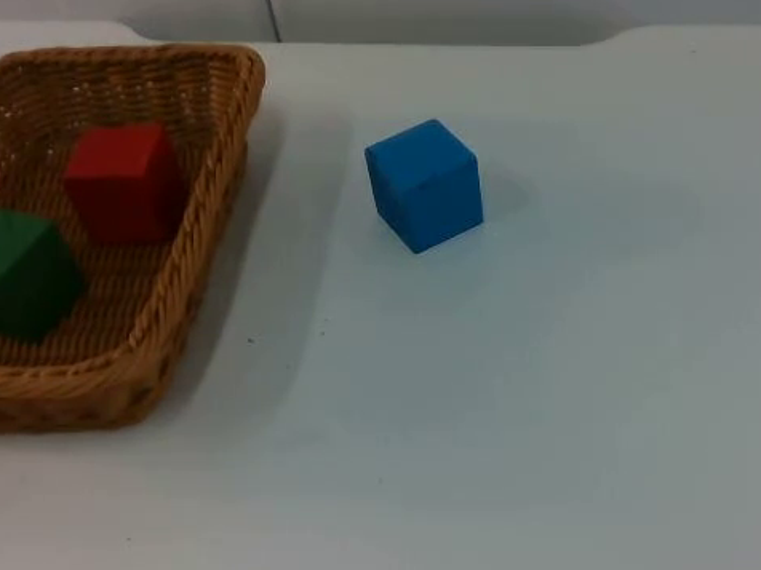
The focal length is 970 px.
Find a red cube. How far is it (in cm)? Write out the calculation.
Pixel: (123, 184)
Edge pixels: (64, 184), (184, 184)
Apparent span = 184 - 64 = 120 px
Actual span: about 6.9 cm
Depth = focal length * actual span / apparent span = 970 * 6.9 / 120 = 55.8 cm
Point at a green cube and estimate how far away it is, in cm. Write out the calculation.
Pixel: (24, 280)
Edge pixels: (25, 214), (25, 339)
Apparent span = 339 - 214 = 125 px
Actual span: about 6.7 cm
Depth = focal length * actual span / apparent span = 970 * 6.7 / 125 = 52.0 cm
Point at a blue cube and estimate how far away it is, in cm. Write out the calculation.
Pixel: (422, 173)
Edge pixels: (403, 131), (450, 236)
Apparent span = sqrt((450 - 403)^2 + (236 - 131)^2) = 115 px
Actual span: about 6.6 cm
Depth = focal length * actual span / apparent span = 970 * 6.6 / 115 = 55.7 cm
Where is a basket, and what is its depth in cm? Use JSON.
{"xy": [99, 371], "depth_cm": 44.7}
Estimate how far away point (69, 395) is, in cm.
44.9
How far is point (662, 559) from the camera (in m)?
0.434
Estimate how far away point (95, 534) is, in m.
0.471
